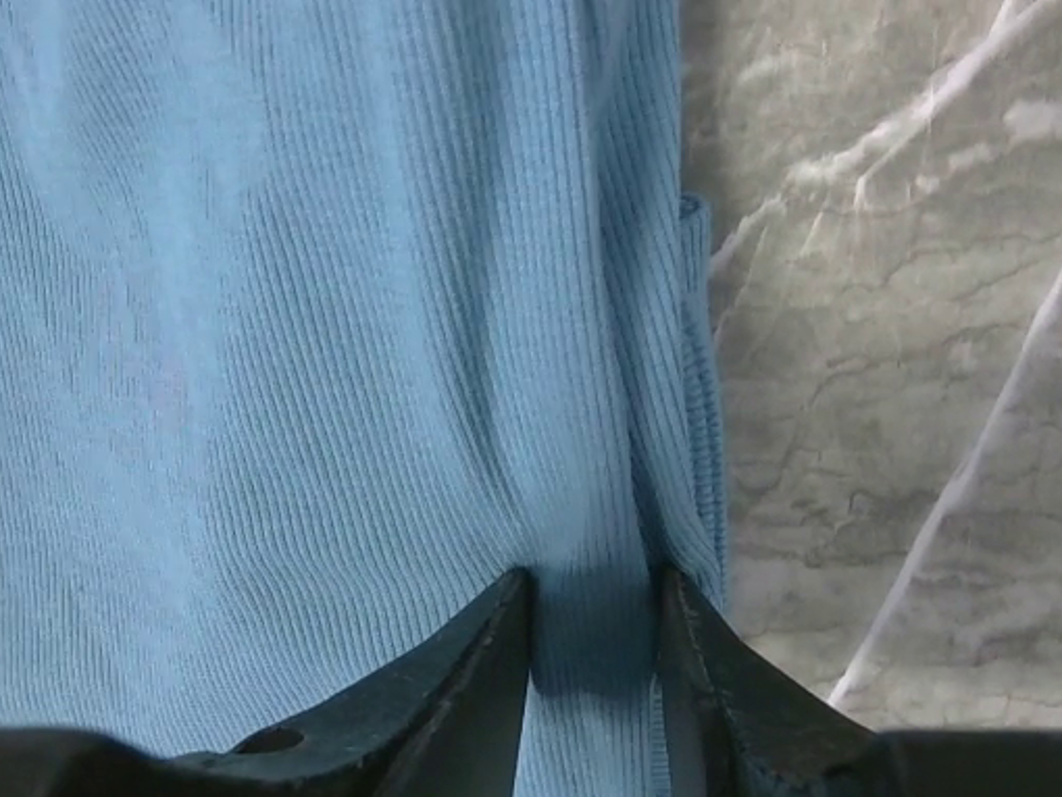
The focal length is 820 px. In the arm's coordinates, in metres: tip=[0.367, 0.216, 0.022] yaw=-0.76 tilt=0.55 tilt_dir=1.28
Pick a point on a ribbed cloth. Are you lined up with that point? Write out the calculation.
Ribbed cloth: pixel (325, 306)
Going straight down, the gripper lands at: (592, 590)
Error right in the picture ≈ -0.043 m
Error up in the picture ≈ 0.050 m
Picture right, in the arm's axes = (cos(yaw), sin(yaw)) = (cos(-0.76), sin(-0.76)) = (0.725, -0.689)
Picture up, in the arm's axes = (-sin(yaw), cos(yaw)) = (0.689, 0.725)
Move = error right × picture right + error up × picture up = -0.043 × (0.725, -0.689) + 0.050 × (0.689, 0.725) = (0.003, 0.066) m
New position = tip + move = (0.367, 0.216) + (0.003, 0.066) = (0.370, 0.282) m
Distance to move = √(0.003² + 0.066²) = 0.066 m
Lined up (within 0.02 m)? 0.066 ≥ 0.02, so no
